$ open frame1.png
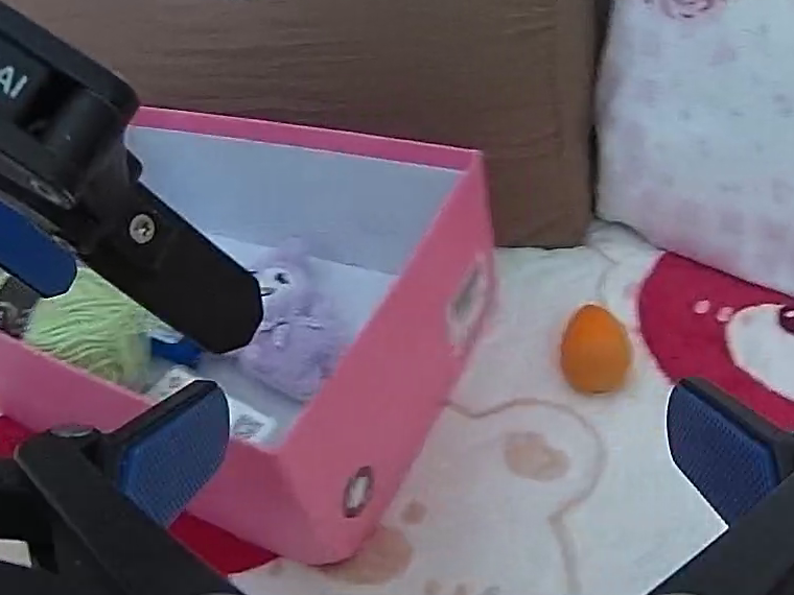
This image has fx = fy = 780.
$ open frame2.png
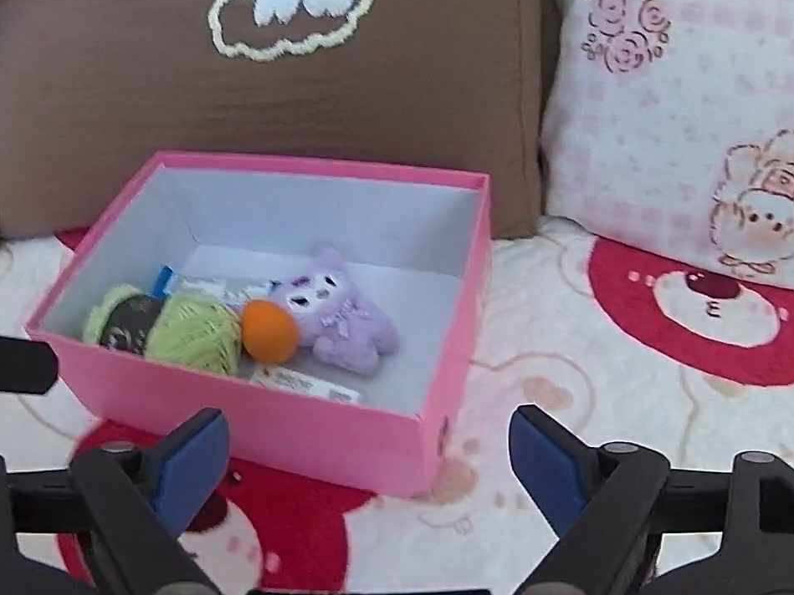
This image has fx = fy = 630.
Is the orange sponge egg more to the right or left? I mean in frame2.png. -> left
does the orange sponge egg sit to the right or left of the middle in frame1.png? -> right
